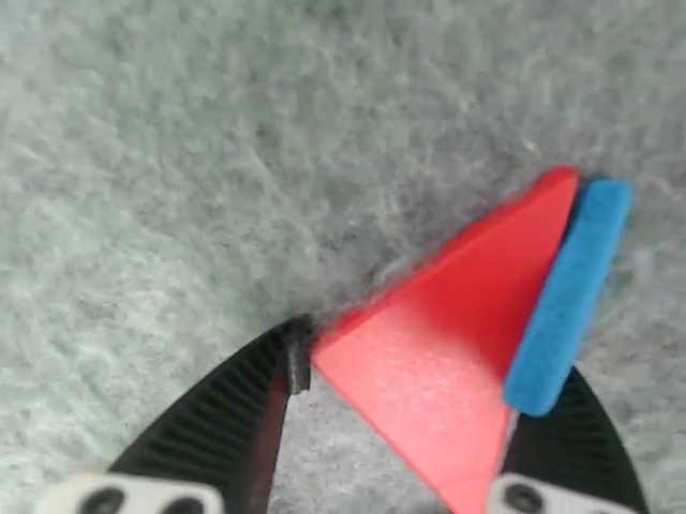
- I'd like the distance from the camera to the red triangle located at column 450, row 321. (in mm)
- 110 mm
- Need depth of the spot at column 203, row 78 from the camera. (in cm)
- 9.7 cm
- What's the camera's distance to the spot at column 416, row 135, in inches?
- 3.9 in
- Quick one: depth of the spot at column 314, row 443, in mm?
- 139 mm
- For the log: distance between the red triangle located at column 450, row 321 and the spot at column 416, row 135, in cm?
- 4.2 cm
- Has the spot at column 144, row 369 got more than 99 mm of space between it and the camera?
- yes
